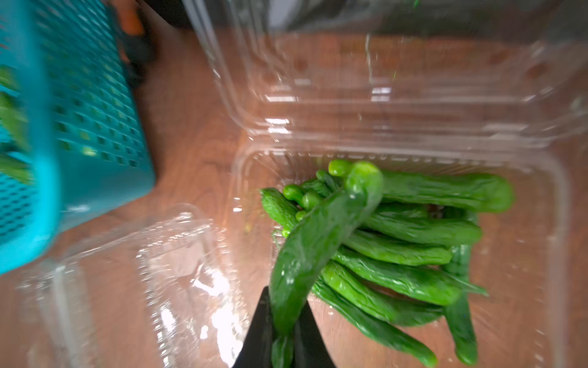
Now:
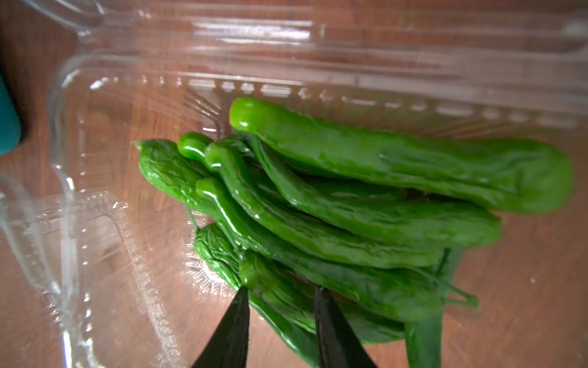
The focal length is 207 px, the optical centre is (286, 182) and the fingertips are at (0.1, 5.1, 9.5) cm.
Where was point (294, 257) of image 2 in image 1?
[360, 261]
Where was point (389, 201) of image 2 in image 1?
[415, 216]
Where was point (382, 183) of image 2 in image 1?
[411, 201]
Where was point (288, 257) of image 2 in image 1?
[355, 262]
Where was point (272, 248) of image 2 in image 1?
[344, 256]
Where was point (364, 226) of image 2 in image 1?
[404, 232]
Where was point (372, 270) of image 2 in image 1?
[411, 268]
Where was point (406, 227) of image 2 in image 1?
[428, 232]
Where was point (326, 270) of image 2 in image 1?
[382, 270]
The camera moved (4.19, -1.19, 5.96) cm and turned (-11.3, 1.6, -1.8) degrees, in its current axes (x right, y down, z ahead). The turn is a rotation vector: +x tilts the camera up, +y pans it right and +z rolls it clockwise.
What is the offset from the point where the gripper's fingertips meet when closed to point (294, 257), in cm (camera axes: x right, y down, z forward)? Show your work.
Match in image 1: (360, 261)
Lens distortion: small
Corrected for the turn = (360, 261) rotated by (11.3, -1.6, 1.8) degrees = (348, 218)
Parallax in x = 348 - 294 = 54 px
Pixels from centre = 348 - 286 = 62 px
Depth = (focal length * move right - pixels from centre * move ahead) / parallax = (207 * 4.19 - 62 * 5.96) / 54 = (867.33 - 369.52) / 54 = 497.81 / 54 = 9.2 cm
Right of the camera: about 0.3 cm
Down from the camera: about 3.1 cm
Offset = (right, down, depth) - fingertips = (0.3, 3.1, 9.2) - (0.1, 5.1, 9.5) = (0.2, -2.0, -0.3) cm
If I closed now, would that point be between the fingertips? no
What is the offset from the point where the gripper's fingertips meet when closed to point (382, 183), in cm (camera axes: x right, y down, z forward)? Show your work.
Match in image 1: (411, 201)
Lens distortion: small
Corrected for the turn = (411, 201) rotated by (11.3, -1.6, 1.8) degrees = (403, 164)
Parallax in x = 403 - 382 = 21 px
Pixels from centre = 403 - 286 = 117 px
Depth = (focal length * move right - pixels from centre * move ahead) / parallax = (207 * 4.19 - 117 * 5.96) / 21 = (867.33 - 697.32) / 21 = 170.01 / 21 = 8.1 cm
Right of the camera = (x - centre x) * depth / focal length = (382 - 286) * 8.1 / 207 = 3.8 cm
Down from the camera = (y - centre y) * depth / focal length = (183 - 182) * 8.1 / 207 = 0.0 cm
Offset = (right, down, depth) - fingertips = (3.8, 0.0, 8.1) - (0.1, 5.1, 9.5) = (3.7, -5.1, -1.4) cm
If I closed now, would that point be between the fingertips? no
